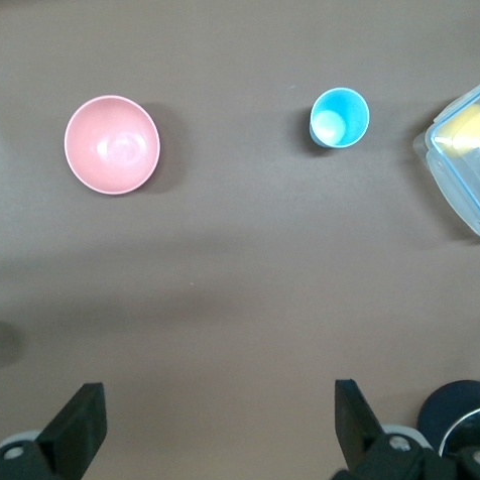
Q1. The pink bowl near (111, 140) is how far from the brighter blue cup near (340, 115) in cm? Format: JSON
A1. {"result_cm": 34.3}

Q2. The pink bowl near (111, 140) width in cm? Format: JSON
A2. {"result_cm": 13.4}

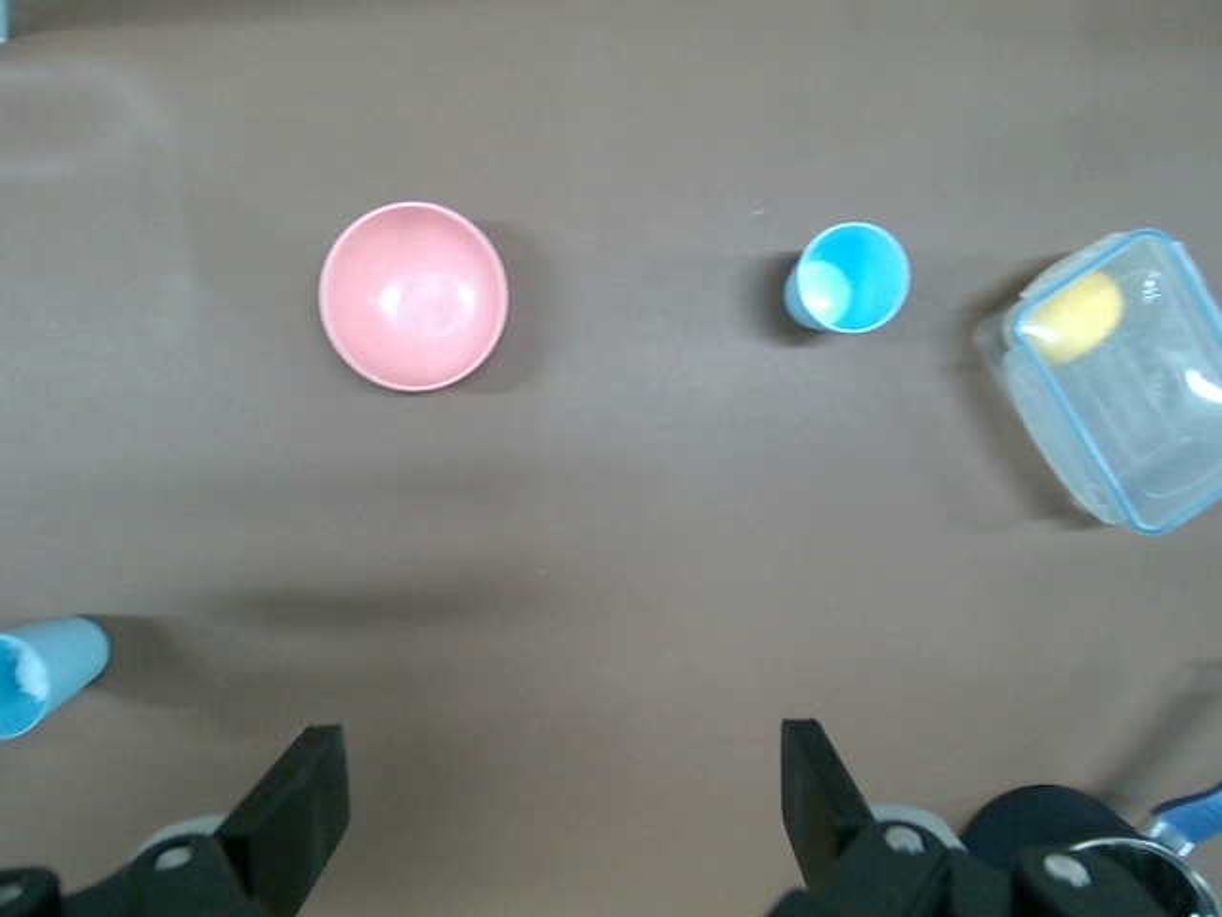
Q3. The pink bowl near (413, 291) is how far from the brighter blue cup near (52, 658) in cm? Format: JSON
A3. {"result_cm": 37.6}

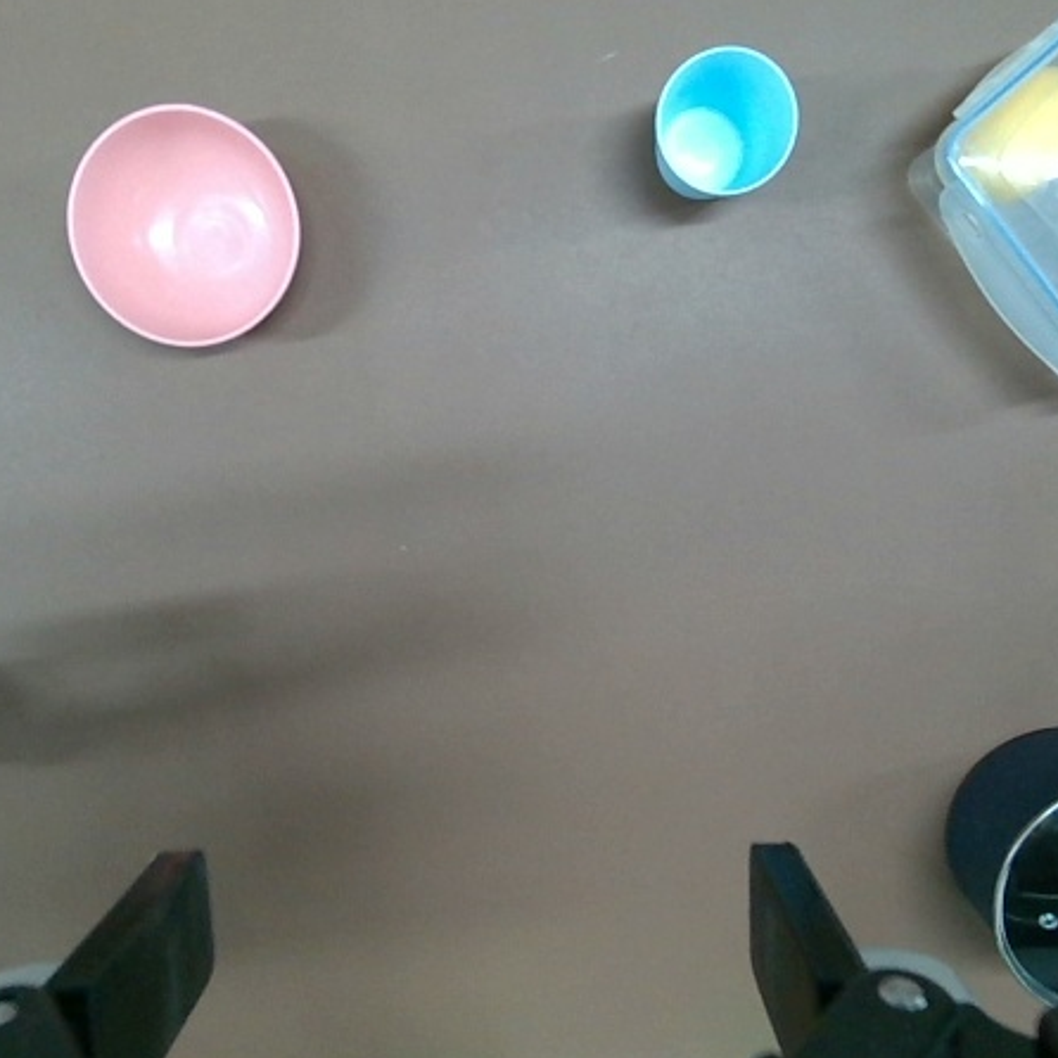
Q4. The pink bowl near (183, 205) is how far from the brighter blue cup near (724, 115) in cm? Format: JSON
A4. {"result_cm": 33.7}

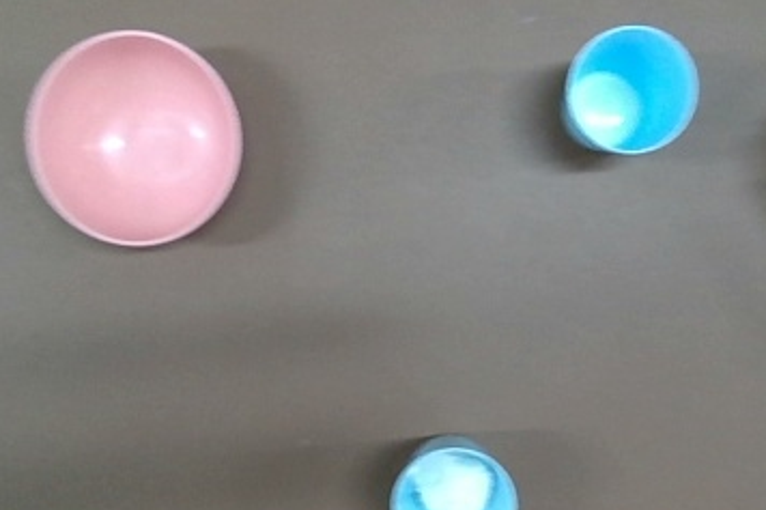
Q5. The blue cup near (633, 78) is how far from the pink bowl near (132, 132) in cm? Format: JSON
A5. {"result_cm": 34.4}

